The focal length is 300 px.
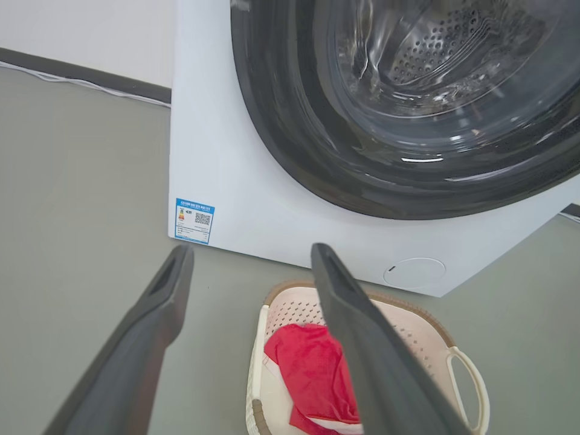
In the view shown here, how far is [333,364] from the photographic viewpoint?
462mm

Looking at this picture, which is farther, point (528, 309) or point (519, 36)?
point (528, 309)

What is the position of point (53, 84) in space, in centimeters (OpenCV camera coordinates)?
(-67.6, -38.3, 73.7)

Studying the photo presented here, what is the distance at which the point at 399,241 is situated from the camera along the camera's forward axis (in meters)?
0.528

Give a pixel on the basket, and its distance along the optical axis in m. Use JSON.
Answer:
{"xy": [415, 330], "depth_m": 0.476}

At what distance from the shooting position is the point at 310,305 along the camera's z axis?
46.4 centimetres

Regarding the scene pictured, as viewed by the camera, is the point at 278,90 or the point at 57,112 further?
the point at 57,112

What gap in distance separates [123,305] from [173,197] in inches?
7.55

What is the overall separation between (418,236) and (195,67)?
42.8 cm

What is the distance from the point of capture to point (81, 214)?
51.9 cm

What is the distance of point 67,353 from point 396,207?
51.4 centimetres

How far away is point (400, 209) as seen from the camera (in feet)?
1.455

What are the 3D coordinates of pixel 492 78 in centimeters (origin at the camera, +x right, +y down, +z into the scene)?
(24.3, -16.8, 36.4)

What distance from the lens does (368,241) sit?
1.741 ft

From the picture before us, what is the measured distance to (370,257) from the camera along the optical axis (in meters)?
0.565

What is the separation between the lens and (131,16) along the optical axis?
647mm

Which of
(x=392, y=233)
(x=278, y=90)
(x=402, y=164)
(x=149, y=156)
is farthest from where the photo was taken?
(x=149, y=156)

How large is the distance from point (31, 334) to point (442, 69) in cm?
65.4
